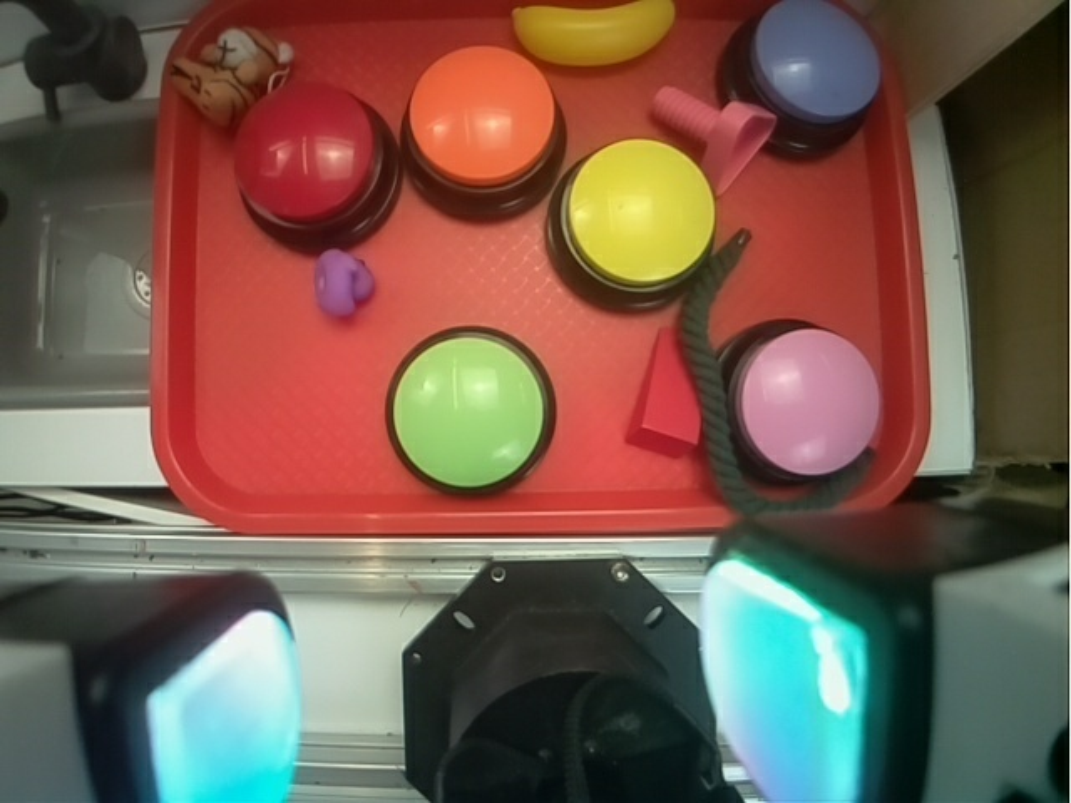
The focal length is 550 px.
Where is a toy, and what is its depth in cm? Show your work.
Pixel: (345, 283)
Edges: (317, 261), (360, 304)
Apparent size = sqrt((360 - 317)^2 + (304 - 261)^2) = 61 px
Real size ≈ 2.9 cm
Depth = focal length * real size / apparent size = 550 * 2.9 / 61 = 26.1 cm
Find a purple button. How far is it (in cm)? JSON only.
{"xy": [807, 66], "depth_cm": 27.3}
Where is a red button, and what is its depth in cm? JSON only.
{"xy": [313, 158], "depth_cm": 25.4}
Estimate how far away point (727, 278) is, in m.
0.30
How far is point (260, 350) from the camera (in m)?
0.29
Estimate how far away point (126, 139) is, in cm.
29.9
